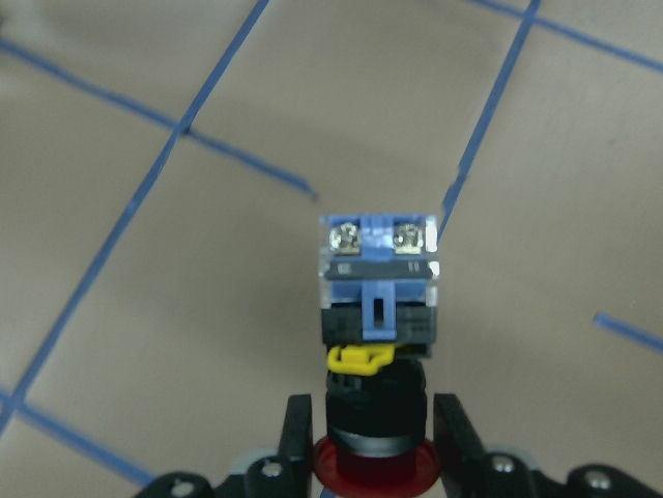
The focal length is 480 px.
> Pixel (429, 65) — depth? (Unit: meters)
roughly 0.443 m
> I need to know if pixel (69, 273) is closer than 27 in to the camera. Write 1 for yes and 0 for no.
1
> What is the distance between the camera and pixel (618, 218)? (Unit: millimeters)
roughly 399 mm
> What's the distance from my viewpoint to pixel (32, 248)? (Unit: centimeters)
roughly 39.0 cm
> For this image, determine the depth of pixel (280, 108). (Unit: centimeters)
roughly 43.0 cm
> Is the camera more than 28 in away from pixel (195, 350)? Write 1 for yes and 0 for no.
0
